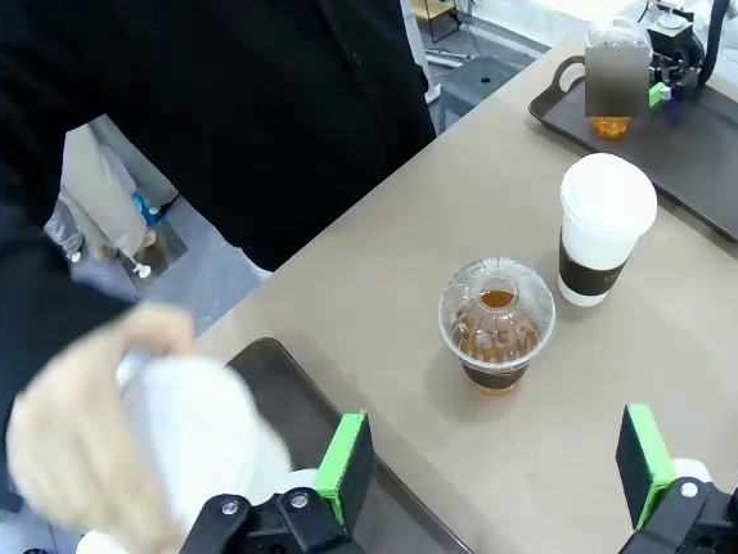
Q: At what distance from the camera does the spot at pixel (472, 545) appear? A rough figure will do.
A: Looks like 39 centimeters.
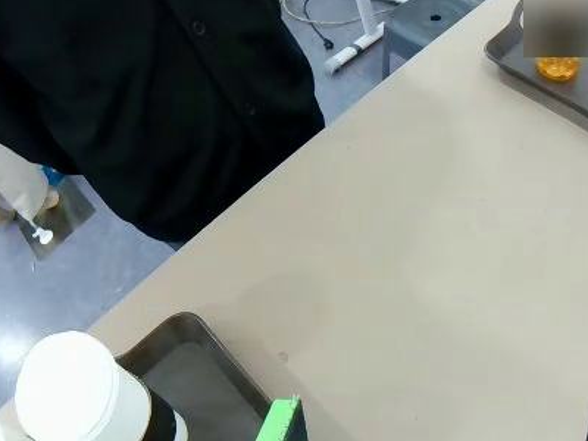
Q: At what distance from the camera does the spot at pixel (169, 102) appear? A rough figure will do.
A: Looks like 60 centimeters.
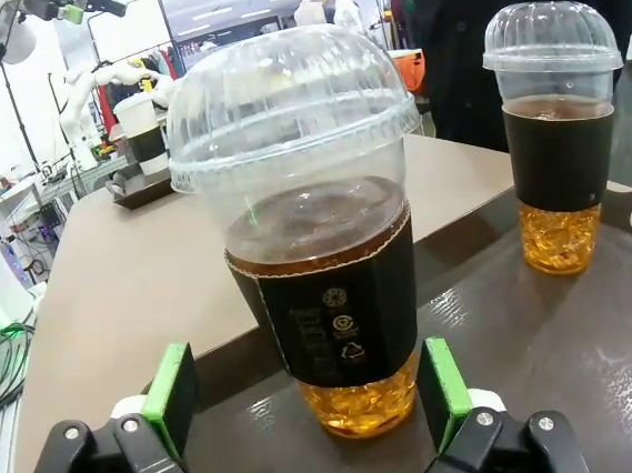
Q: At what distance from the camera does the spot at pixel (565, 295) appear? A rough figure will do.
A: Looks like 23 centimeters.
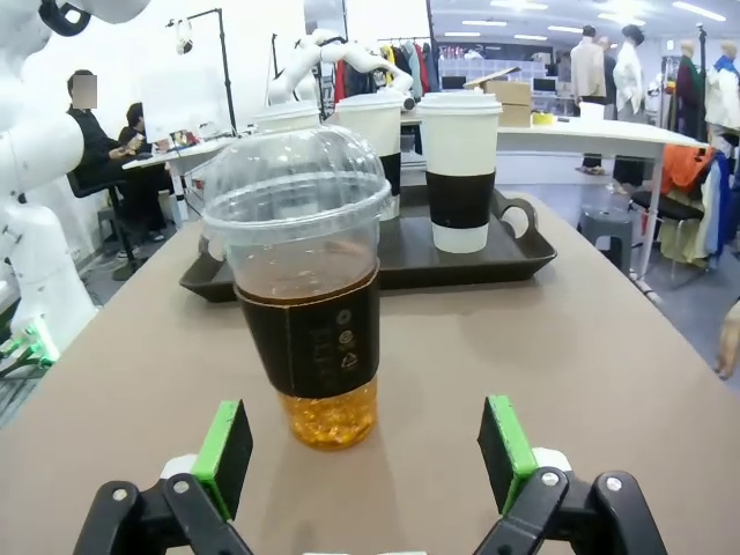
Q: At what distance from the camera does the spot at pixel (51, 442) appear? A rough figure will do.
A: Looks like 24 centimeters.
